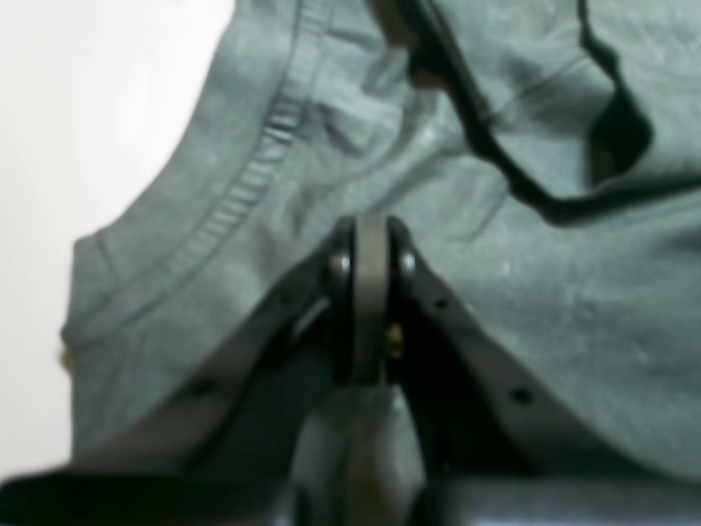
Depth comparison of the spot at pixel (522, 411) and the spot at pixel (74, 102): the farther is the spot at pixel (74, 102).
By my estimate, the spot at pixel (14, 189) is 13.5 cm from the camera.
The spot at pixel (50, 150) appears at a camera distance of 13.8 cm.
The spot at pixel (25, 424) lies at a distance from the spot at pixel (16, 147) of about 9.1 cm.
The spot at pixel (14, 189) and the spot at pixel (74, 102) sit about 3.6 cm from each other.
The direct distance between the spot at pixel (522, 411) and the spot at pixel (50, 150) works out to 16.3 cm.
The depth of the spot at pixel (71, 91) is 14.1 cm.
Seen from the camera, the spot at pixel (16, 147) lies at a depth of 13.7 cm.
